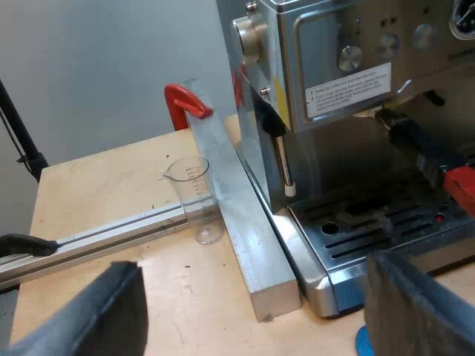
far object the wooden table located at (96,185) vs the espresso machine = the wooden table
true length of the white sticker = 69 mm
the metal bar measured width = 50 mm
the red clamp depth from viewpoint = 810 mm
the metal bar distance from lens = 582 mm
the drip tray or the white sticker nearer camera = the white sticker
